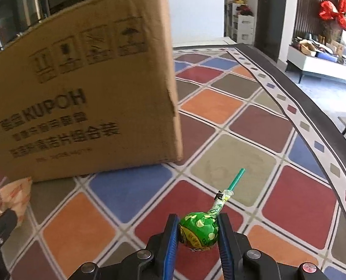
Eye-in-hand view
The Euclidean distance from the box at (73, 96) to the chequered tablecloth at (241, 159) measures 155 millimeters.
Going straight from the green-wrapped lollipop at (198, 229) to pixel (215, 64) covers 340 millimeters.
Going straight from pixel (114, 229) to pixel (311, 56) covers 2274 millimeters.
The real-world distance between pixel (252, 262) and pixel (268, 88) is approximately 280 millimeters.
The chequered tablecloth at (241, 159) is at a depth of 172 millimeters.
